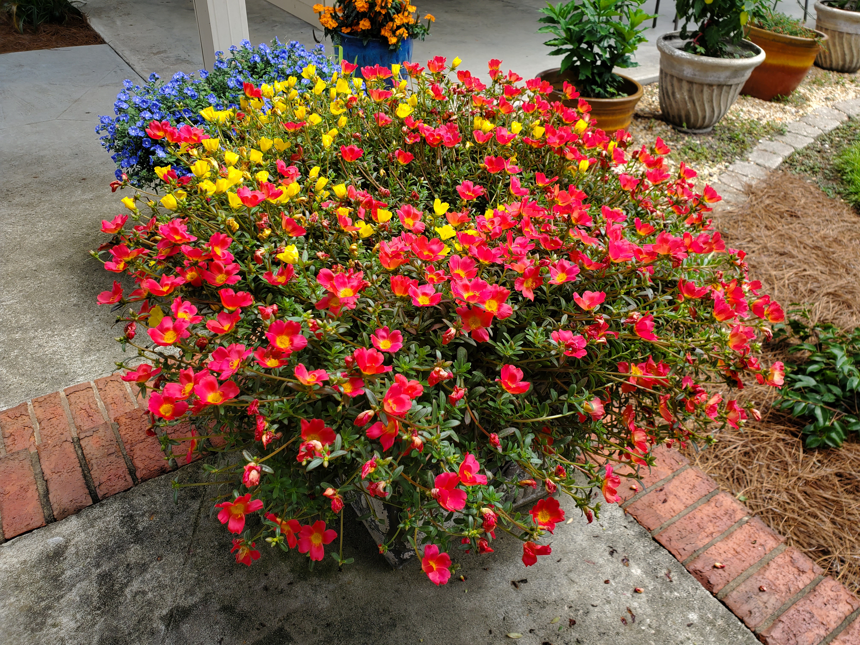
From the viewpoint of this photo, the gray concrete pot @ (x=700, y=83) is two hundred fifty-eight centimetres away.
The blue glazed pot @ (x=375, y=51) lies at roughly two hundred thirty-six centimetres from the camera.
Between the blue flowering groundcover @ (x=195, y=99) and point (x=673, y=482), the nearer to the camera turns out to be point (x=673, y=482).
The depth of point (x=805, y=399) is one hundred fifty-three centimetres.
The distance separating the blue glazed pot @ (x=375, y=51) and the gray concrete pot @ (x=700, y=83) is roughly one hundred seventeen centimetres.
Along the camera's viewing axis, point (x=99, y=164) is two hundred fifteen centimetres out.
